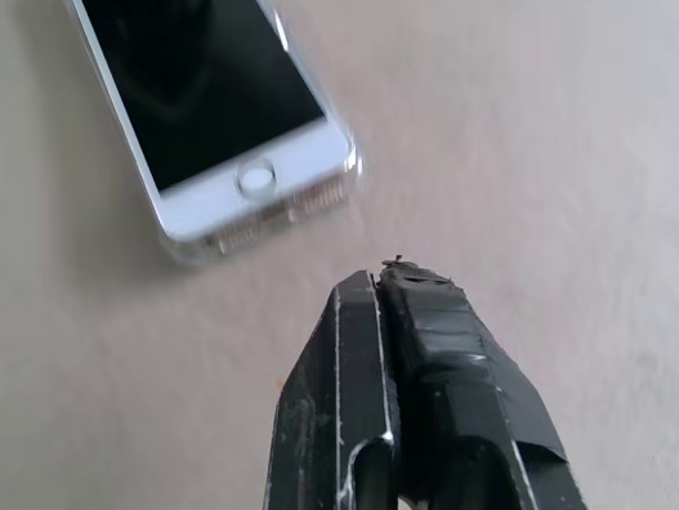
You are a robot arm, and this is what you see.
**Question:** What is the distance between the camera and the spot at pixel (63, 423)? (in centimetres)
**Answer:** 12.7 centimetres

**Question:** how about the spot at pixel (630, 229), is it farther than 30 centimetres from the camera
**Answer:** no

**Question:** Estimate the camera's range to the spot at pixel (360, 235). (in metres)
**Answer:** 0.143 metres

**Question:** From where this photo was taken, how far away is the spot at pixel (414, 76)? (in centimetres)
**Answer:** 15.7 centimetres

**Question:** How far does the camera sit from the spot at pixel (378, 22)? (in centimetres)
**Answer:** 16.4 centimetres

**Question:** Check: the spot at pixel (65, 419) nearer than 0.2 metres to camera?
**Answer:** yes

